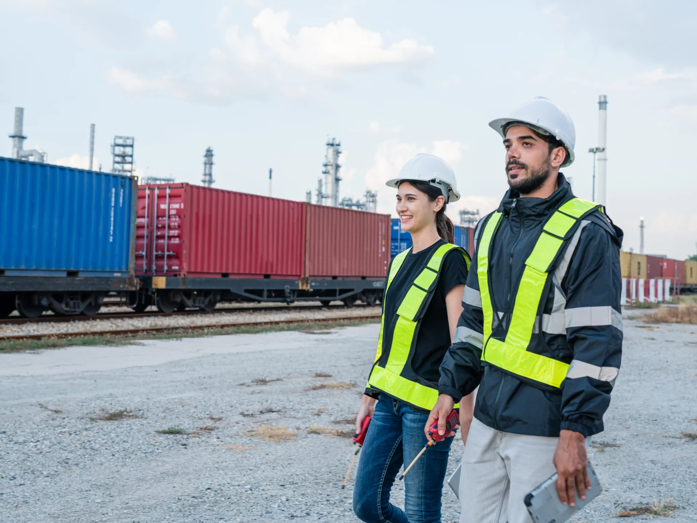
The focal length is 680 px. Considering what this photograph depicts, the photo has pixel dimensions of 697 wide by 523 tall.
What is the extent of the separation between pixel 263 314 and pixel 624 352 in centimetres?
1007

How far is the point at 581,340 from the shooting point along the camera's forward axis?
188 centimetres

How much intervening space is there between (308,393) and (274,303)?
18.9 metres

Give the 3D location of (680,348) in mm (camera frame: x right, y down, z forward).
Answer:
(6296, 1650, 12813)

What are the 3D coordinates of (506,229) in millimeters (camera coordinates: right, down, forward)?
(516, -105, 2210)

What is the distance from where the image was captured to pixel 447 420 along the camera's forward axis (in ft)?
7.47

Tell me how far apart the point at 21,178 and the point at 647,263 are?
37.2m

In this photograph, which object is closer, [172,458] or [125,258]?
[172,458]

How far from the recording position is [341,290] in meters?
23.2

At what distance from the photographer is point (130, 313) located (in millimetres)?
17466

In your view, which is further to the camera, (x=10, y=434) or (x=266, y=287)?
(x=266, y=287)

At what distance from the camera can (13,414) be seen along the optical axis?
608 cm

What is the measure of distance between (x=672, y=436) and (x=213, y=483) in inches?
157

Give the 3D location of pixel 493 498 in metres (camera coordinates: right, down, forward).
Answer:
(0.44, 0.71, 2.05)

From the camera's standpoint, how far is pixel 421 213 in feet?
9.17

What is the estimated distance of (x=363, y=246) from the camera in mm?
22823

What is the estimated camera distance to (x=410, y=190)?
2.83 metres

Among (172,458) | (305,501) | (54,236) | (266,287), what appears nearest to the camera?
(305,501)

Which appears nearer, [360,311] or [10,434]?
[10,434]

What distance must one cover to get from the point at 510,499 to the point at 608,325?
1.91 ft

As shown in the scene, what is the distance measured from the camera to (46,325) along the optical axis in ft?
45.2

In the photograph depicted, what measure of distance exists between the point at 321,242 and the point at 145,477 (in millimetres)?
16781

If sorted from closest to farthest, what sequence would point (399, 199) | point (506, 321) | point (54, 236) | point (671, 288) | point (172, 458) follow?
point (506, 321) < point (399, 199) < point (172, 458) < point (54, 236) < point (671, 288)
